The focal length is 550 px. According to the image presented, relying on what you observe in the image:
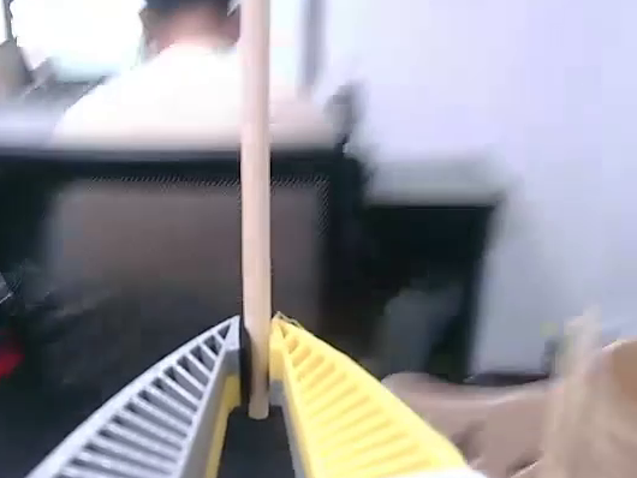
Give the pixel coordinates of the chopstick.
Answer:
[255, 131]

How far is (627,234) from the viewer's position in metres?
1.512

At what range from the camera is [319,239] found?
0.510 m

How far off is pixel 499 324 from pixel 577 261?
34.7cm

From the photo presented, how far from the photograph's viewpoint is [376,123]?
1898mm

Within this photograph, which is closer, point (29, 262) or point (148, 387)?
point (148, 387)

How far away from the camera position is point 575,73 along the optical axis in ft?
5.386

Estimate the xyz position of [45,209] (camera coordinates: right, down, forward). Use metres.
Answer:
(-0.246, -0.026, 0.478)

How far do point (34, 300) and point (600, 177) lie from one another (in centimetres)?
155.2

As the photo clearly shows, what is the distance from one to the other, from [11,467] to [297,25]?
1.708m

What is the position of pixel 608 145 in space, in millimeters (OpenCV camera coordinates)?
(797, -257, 1566)

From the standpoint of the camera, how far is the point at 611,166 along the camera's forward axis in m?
1.565

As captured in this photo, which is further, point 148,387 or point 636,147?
point 636,147

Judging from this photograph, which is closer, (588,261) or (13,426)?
(13,426)

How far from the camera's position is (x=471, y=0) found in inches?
67.94

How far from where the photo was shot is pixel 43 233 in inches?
19.29

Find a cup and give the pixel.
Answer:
(619, 431)

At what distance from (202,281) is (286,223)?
0.099 meters

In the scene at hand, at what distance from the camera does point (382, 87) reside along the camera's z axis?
1.862 metres
